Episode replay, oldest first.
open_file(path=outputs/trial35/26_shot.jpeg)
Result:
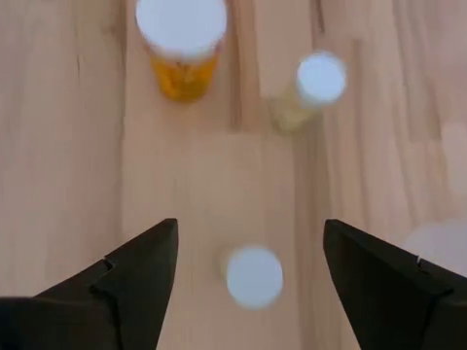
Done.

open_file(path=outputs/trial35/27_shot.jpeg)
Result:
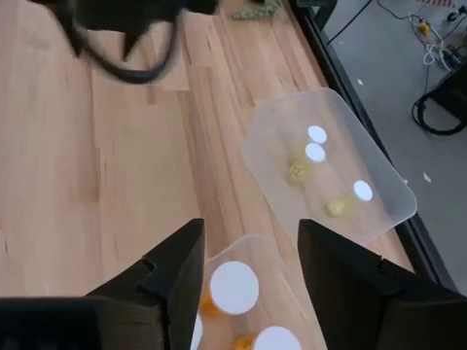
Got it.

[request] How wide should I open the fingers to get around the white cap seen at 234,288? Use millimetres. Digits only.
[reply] 43
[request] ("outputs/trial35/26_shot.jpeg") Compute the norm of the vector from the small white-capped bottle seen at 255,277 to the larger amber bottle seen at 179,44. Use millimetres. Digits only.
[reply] 115
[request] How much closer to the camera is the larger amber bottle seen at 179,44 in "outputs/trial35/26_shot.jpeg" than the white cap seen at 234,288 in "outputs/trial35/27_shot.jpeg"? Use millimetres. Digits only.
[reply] 123
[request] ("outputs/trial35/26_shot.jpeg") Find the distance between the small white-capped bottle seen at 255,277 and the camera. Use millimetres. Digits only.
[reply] 142
